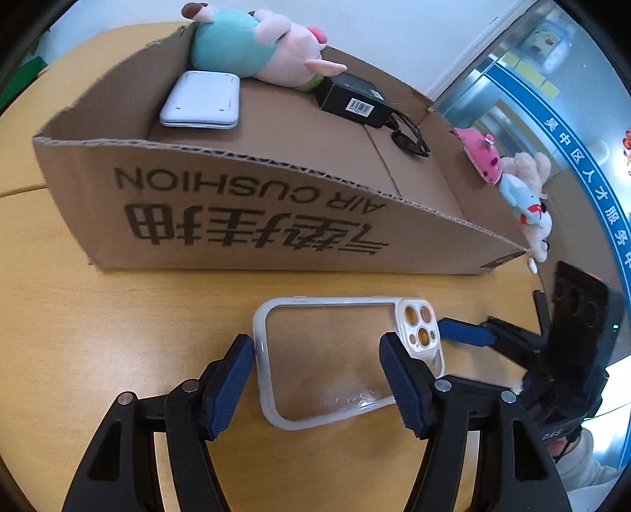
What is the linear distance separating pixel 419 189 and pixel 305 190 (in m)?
0.265

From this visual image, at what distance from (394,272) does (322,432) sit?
0.433ft

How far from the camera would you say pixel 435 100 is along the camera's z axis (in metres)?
0.826

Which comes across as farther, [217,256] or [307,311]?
[307,311]

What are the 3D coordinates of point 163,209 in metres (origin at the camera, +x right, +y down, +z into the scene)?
(-0.053, -0.022, 0.070)

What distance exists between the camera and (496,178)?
46.0cm

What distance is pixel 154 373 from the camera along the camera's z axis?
0.315 ft

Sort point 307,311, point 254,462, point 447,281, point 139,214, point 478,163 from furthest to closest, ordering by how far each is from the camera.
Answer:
1. point 478,163
2. point 447,281
3. point 307,311
4. point 254,462
5. point 139,214

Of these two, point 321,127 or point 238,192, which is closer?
point 238,192

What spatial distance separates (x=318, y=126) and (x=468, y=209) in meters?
0.268

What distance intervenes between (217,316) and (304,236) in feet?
0.214

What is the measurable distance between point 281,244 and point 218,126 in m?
0.121

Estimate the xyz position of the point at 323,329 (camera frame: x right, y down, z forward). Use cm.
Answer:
(0.5, 3.5, 14.8)

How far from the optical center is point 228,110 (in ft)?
0.496

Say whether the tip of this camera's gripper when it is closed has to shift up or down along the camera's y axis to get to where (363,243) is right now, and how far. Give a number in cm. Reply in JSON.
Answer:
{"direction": "up", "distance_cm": 5.0}

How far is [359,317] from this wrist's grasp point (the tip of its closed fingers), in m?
0.044

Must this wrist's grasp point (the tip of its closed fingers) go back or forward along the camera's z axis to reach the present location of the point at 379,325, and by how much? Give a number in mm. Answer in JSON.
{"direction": "forward", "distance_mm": 36}

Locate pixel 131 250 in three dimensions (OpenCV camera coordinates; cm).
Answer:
(-8.5, -1.1, 8.8)

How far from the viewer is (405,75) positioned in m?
0.714

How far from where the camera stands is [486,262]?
0.214 metres

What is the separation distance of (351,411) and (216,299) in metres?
0.106

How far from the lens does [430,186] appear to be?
31.0 cm

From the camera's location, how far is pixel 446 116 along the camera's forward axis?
34.21 inches

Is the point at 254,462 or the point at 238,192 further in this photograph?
the point at 254,462

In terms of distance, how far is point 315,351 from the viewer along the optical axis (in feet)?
0.461

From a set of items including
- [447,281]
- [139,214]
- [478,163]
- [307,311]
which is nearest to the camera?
[139,214]

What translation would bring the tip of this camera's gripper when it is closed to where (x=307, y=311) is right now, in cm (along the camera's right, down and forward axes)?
(-0.4, -1.1, 1.8)
